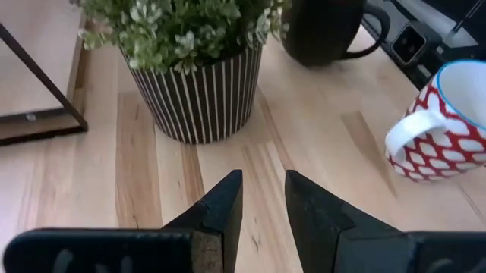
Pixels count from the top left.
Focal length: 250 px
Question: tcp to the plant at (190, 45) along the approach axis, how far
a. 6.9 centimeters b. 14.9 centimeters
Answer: a. 6.9 centimeters

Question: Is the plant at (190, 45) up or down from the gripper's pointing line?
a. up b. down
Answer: a. up

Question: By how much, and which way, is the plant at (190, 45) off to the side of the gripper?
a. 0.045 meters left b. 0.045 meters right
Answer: a. 0.045 meters left

